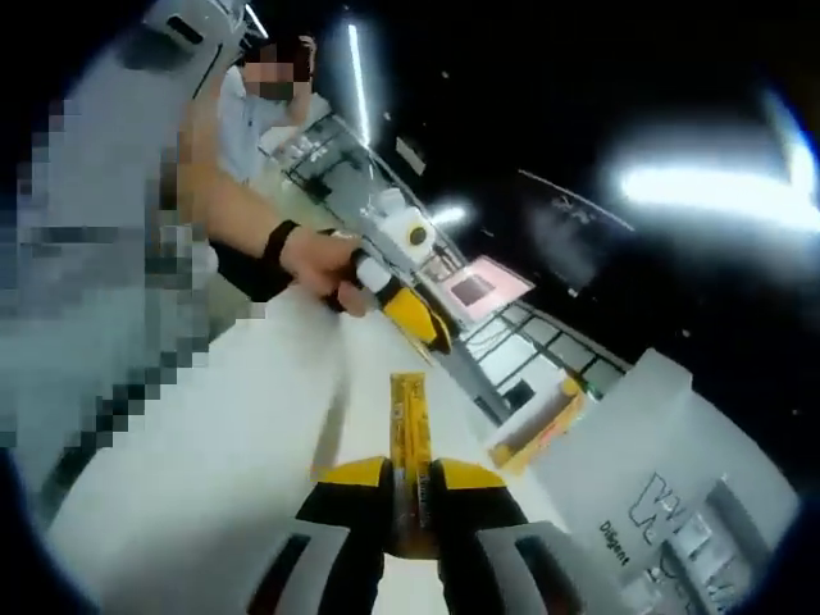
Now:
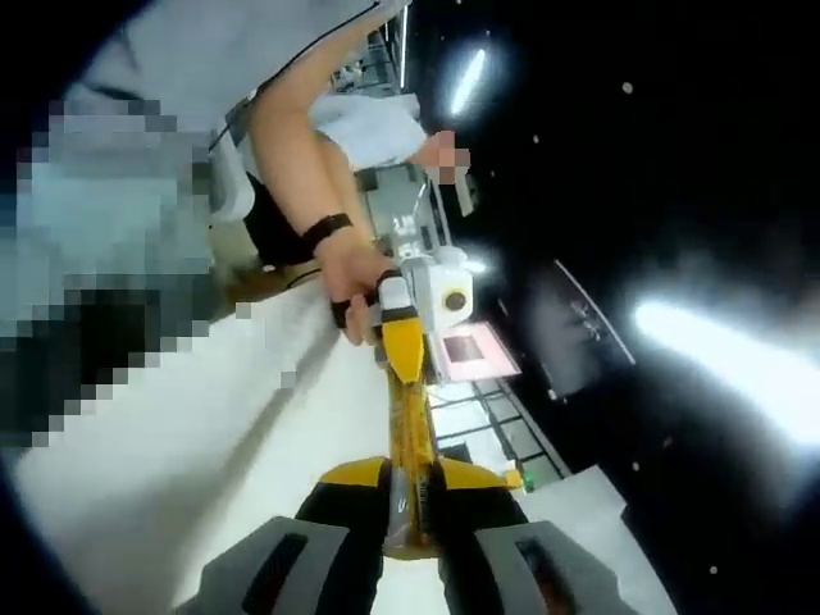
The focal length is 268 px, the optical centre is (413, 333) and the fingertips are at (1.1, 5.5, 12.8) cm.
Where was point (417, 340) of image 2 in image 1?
[417, 305]
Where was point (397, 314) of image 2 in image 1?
[388, 292]
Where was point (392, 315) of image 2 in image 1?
[385, 295]
